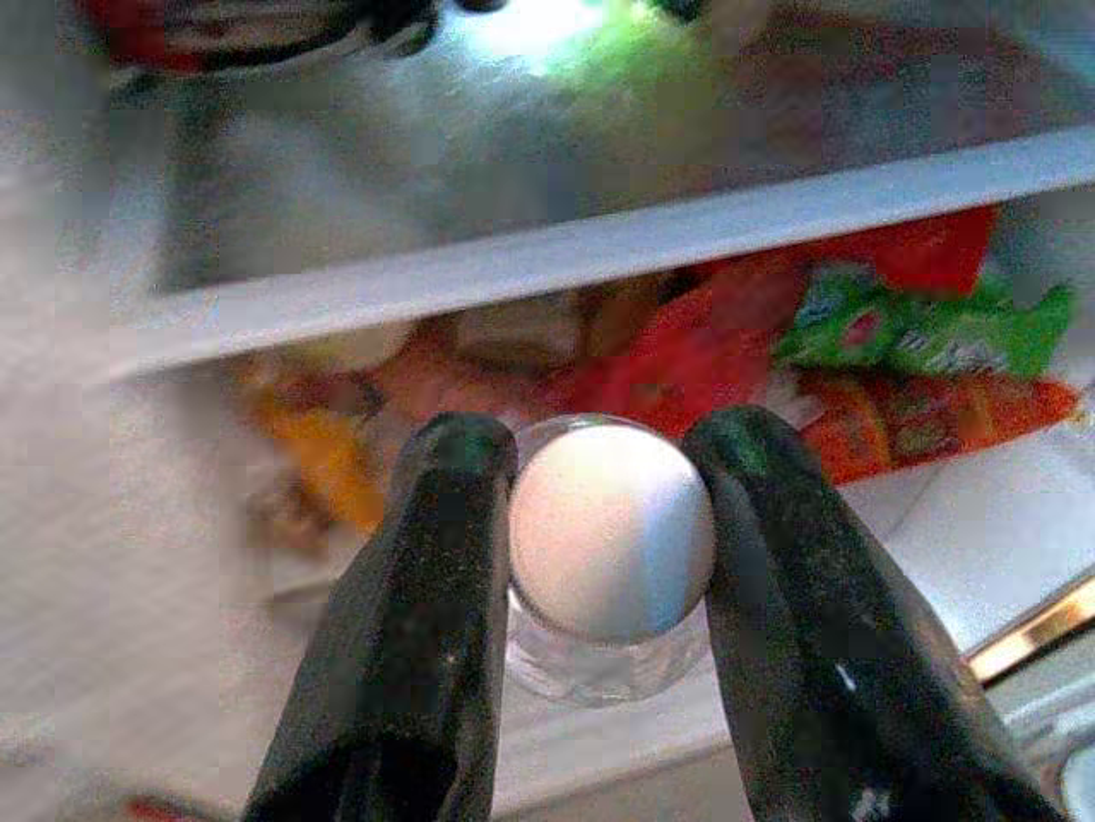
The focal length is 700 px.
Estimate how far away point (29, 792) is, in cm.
19.3
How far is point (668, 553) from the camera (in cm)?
8.4
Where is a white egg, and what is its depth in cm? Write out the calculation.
Location: (609, 506)
Endpoints: (611, 425), (611, 641)
Apparent span = 641 - 425 = 216 px
Physical span ≈ 2.6 cm
Distance from the camera = focal length * physical span / apparent span = 700 * 2.6 / 216 = 8.4 cm
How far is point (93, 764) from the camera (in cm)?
20.2
